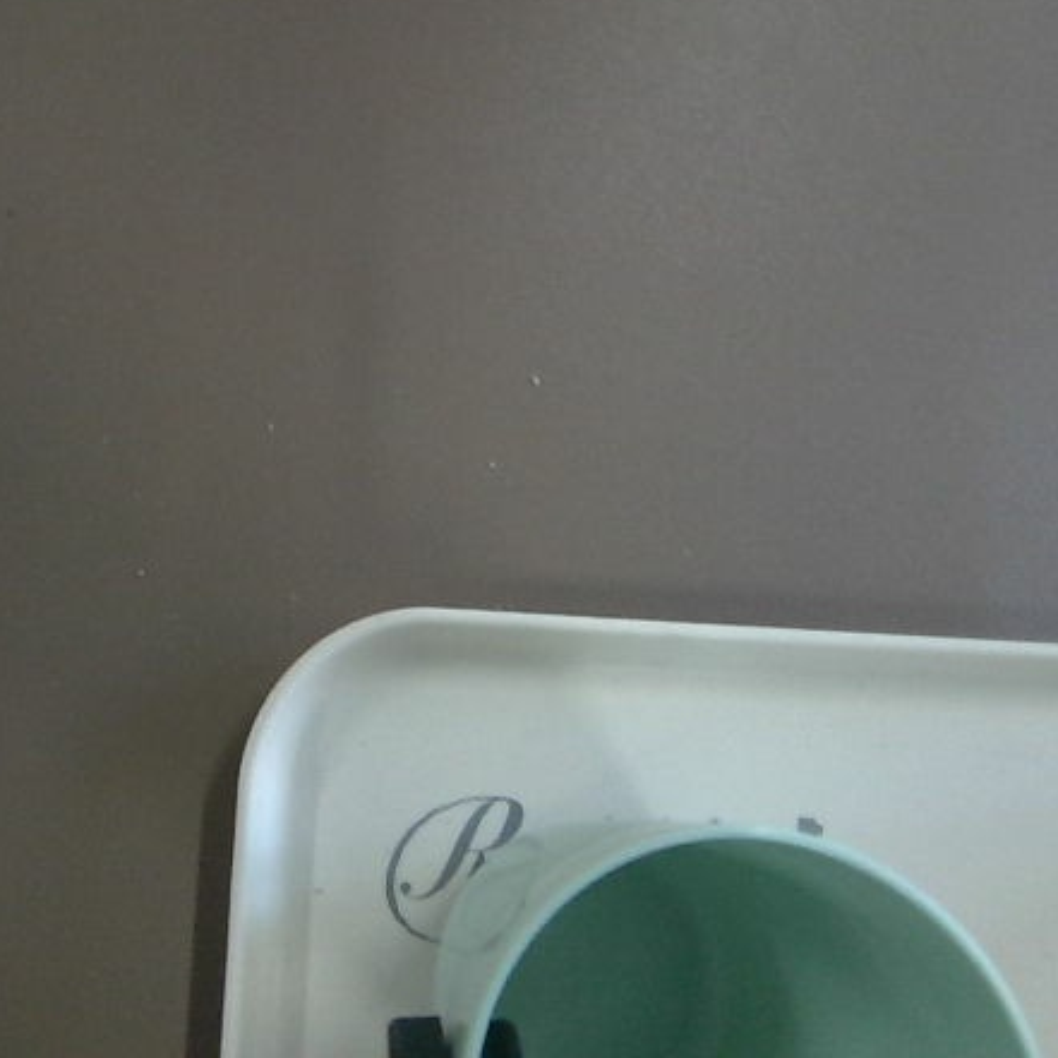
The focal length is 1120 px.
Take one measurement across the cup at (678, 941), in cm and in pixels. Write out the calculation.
Actual size: about 9.0 cm
Edges: (442, 941), (972, 941)
Size in pixels = 972 - 442 = 530 px
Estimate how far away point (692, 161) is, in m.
0.25
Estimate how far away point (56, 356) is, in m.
0.23
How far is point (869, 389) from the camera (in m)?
0.24
